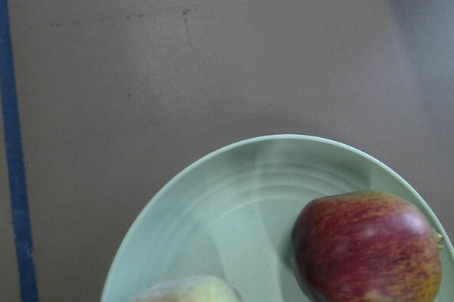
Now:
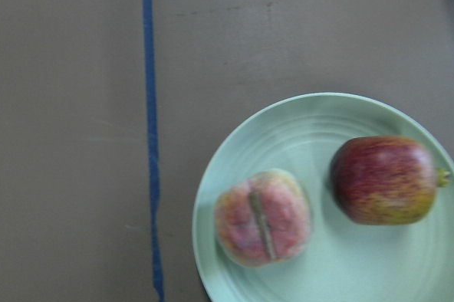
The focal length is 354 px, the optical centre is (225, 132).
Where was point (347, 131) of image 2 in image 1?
[302, 181]
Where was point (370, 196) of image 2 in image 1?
[365, 297]
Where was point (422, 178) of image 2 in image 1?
[428, 261]
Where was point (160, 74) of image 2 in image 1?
[27, 116]
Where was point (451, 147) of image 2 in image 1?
[420, 188]
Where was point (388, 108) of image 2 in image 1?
[354, 150]
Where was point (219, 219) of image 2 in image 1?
out of view
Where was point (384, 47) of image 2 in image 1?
[335, 68]
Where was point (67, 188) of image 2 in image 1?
out of view
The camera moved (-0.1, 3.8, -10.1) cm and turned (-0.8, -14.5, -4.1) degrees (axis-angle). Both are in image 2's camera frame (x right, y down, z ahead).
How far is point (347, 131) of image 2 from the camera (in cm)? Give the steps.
Match in image 1: (302, 181)
Lens distortion: small
Corrected for the turn = (302, 181) rotated by (0.8, 14.5, 4.1) degrees = (399, 190)
Disparity in y = 190 - 131 = 59 px
Pixels from centre = 190 - 132 = 58 px
Depth = (focal length · move down - pixels from centre · move ahead) / disparity = (354 · 3.8 - 58 · (-10.1)) / 59 = (1345.2 - (-585.8)) / 59 = 1931 / 59 = 32.7 cm
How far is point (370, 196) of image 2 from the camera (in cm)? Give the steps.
Match in image 1: (365, 297)
Lens distortion: small
Corrected for the turn = (365, 297) rotated by (0.8, 14.5, 4.1) degrees = (467, 329)
Disparity in y = 329 - 196 = 133 px
Pixels from centre = 329 - 132 = 197 px
Depth = (focal length · move down - pixels from centre · move ahead) / disparity = (354 · 3.8 - 197 · (-10.1)) / 133 = (1345.2 - (-1989.7)) / 133 = 3334.9 / 133 = 25.1 cm
